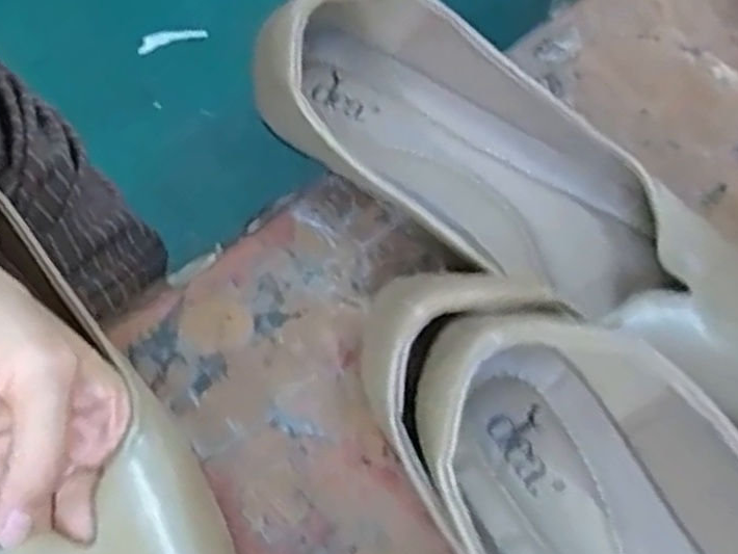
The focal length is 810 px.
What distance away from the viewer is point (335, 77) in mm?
358

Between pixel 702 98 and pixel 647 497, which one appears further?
pixel 702 98

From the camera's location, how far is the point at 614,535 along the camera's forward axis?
0.273 meters

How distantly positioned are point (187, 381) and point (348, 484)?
2.88 inches

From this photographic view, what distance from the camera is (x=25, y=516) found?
0.753 ft

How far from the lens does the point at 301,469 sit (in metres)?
0.310

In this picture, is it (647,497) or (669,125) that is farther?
(669,125)

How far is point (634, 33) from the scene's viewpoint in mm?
407

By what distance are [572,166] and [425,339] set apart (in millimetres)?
134

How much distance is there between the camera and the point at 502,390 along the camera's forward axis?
11.42 inches

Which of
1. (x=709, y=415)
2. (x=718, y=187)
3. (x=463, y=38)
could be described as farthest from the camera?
(x=718, y=187)

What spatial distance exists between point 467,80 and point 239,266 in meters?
0.125

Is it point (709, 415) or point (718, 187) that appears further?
point (718, 187)

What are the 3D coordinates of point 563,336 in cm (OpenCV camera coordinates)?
(5.6, 1.7, 24.8)

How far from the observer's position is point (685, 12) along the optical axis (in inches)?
16.35

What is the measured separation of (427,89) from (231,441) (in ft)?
0.567

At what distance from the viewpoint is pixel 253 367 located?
1.041ft

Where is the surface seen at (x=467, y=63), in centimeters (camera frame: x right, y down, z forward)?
(4.0, -9.0, 34.4)

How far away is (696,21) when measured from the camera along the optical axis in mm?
416

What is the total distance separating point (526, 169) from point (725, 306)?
0.304ft

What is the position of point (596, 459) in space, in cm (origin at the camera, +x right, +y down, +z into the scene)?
(7.2, 5.9, 28.0)

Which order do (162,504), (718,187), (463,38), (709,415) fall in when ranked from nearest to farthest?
1. (709,415)
2. (162,504)
3. (463,38)
4. (718,187)

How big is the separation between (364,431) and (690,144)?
202 mm
